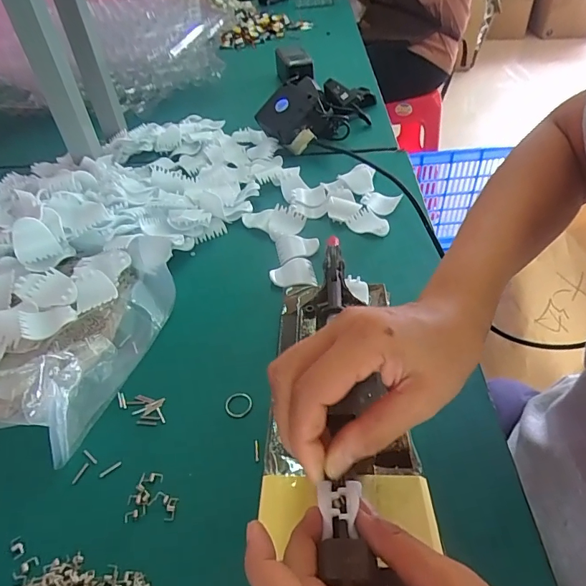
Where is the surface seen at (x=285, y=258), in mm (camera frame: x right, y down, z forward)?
(-8, -36, 452)

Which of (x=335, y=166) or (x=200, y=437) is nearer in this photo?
(x=200, y=437)

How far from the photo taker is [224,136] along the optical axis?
0.645 m

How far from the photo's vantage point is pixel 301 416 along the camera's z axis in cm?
21.5

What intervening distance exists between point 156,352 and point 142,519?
0.138m

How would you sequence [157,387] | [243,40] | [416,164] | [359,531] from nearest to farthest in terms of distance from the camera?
1. [359,531]
2. [157,387]
3. [243,40]
4. [416,164]

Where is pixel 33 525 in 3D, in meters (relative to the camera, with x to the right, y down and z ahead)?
(-0.170, 0.152, 0.282)

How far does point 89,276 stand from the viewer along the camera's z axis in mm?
416

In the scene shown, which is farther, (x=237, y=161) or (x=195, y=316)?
(x=237, y=161)

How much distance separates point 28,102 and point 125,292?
60.8cm

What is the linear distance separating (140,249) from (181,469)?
0.762ft

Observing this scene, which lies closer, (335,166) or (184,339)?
(184,339)

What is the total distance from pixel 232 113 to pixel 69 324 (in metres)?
0.619

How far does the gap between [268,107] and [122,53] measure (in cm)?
22.9

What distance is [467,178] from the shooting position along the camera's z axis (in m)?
1.387

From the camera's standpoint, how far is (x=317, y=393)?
0.702ft

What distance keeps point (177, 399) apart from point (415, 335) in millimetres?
207

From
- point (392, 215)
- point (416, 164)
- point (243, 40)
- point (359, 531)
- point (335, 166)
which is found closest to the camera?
point (359, 531)

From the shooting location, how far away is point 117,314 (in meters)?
0.402

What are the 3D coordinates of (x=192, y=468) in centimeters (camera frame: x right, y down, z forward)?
(-7.1, 12.4, 30.4)

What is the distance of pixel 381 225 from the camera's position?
0.481 meters

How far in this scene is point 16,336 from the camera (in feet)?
1.247

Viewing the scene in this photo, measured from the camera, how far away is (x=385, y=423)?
8.84 inches
